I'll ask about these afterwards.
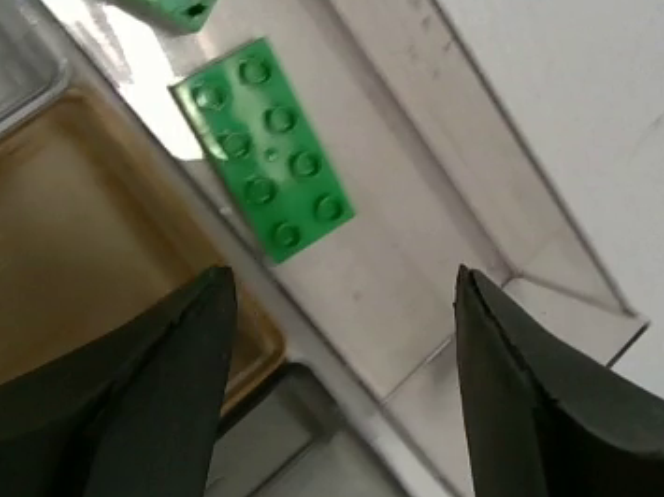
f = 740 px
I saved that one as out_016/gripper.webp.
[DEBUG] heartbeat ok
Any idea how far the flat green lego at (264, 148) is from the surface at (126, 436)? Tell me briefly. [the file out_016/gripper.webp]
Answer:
Straight line: 14.2 cm.
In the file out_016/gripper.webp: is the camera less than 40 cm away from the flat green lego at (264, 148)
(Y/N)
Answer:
Y.
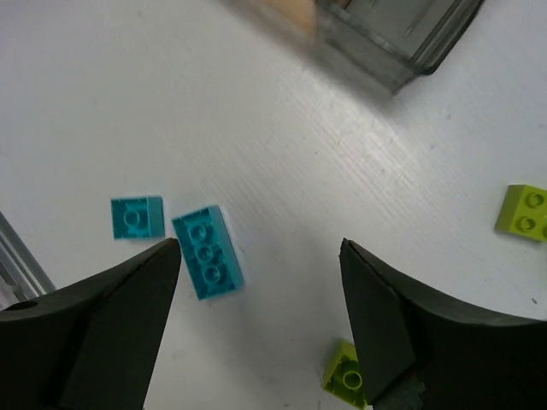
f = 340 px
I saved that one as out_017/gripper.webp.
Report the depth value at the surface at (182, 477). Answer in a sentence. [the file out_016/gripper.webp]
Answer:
The depth is 11.3 cm.
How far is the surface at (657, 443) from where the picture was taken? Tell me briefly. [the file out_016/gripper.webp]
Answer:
About 6.5 cm.
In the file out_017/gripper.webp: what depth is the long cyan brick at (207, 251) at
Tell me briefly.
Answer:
24.7 cm, roughly.
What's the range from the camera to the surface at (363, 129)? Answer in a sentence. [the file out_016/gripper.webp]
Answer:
Its depth is about 24.2 cm.
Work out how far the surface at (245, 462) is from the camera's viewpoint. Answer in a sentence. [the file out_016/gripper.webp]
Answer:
I'd say 25.2 cm.
